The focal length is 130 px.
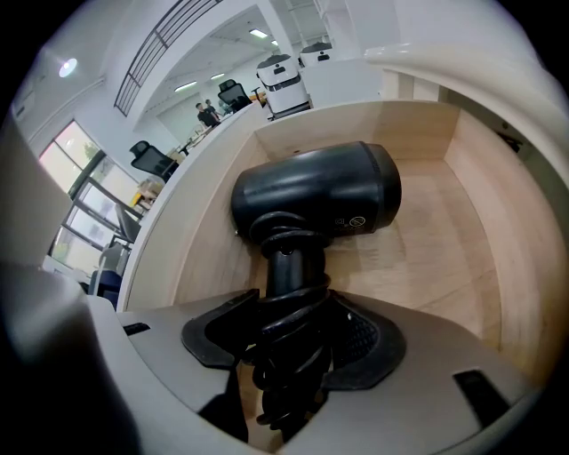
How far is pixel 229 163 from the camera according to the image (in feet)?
0.36

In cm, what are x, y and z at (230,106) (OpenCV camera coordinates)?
(-104.8, -218.5, 185.9)

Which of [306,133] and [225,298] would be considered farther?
[306,133]

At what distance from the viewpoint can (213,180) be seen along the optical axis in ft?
0.31

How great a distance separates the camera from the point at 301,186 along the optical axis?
87 mm

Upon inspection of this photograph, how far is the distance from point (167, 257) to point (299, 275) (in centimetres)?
8.1

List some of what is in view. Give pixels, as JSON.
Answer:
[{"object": "drawer floor", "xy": [428, 240]}]

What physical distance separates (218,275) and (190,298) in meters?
0.03

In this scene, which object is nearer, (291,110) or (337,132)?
(337,132)

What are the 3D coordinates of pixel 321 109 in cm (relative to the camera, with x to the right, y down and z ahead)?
(3.4, -11.8, 10.9)

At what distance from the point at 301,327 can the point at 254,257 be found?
7.7cm

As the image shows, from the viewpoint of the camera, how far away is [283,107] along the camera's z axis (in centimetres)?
163.9

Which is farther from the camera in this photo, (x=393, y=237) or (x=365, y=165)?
(x=393, y=237)

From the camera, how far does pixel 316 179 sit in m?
0.08

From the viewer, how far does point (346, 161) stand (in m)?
0.08

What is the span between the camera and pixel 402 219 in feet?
0.34

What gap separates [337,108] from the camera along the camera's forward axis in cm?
10.5
